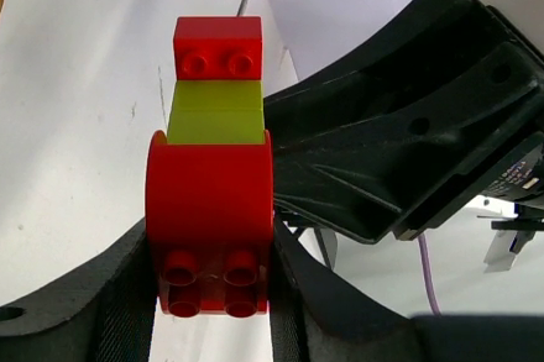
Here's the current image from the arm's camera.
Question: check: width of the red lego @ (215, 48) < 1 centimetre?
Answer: no

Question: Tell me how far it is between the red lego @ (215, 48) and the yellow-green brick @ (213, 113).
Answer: 2.2 centimetres

